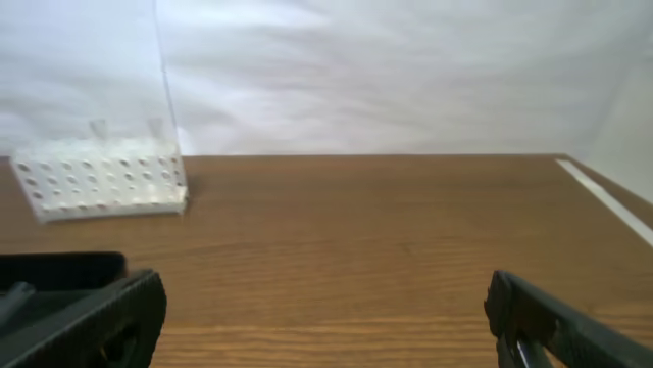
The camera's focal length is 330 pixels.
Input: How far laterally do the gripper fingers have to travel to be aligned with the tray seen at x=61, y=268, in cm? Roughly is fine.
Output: 26 to the left
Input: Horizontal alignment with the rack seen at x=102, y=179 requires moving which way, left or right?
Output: left
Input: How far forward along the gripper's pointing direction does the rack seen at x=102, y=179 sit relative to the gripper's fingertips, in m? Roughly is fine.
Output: 0.27
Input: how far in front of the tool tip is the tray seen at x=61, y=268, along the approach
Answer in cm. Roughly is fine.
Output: 14
